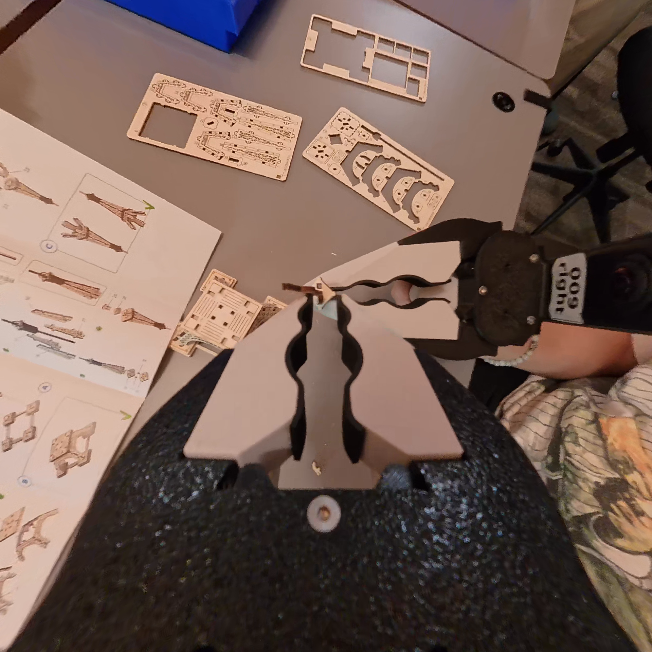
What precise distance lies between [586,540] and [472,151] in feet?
1.37

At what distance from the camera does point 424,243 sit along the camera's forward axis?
0.17m

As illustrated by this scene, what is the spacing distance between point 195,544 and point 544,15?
76.9 cm

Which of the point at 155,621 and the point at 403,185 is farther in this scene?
the point at 403,185

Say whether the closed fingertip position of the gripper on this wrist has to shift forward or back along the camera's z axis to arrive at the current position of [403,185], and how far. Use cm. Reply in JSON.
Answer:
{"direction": "forward", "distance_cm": 16.9}

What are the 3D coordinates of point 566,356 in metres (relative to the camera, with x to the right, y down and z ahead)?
(0.249, 0.031, 0.283)

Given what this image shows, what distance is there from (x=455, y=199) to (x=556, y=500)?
1.058 feet

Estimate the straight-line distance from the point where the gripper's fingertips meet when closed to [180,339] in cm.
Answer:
15.1

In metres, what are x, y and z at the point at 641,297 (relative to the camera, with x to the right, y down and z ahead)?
(0.136, -0.012, 0.117)

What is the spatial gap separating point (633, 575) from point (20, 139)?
543mm

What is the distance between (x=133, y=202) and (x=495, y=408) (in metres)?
0.44

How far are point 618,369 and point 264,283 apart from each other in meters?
0.38

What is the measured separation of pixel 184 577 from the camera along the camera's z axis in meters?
0.04

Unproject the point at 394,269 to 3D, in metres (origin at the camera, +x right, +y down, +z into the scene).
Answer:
(0.041, -0.034, 0.166)

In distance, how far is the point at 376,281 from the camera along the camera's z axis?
0.539 feet

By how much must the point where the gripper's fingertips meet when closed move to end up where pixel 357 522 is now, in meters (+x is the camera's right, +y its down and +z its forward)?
(0.006, 0.050, -0.104)

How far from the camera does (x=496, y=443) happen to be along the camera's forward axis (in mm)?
67

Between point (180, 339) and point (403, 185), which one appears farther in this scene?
point (403, 185)

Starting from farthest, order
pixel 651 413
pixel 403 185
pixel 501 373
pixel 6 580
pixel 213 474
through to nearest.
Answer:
pixel 501 373 → pixel 403 185 → pixel 651 413 → pixel 6 580 → pixel 213 474

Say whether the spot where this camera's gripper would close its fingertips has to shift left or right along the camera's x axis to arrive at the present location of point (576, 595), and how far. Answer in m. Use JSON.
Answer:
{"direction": "right", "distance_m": 0.040}

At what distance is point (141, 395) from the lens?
233 millimetres

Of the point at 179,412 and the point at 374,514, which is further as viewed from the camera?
the point at 179,412

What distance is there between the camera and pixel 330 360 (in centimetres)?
26.7

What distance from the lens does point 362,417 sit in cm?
7.2

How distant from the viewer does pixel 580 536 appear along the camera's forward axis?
0.22 meters

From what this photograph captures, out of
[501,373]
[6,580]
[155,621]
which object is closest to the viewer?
[155,621]

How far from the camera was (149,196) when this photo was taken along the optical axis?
243 millimetres
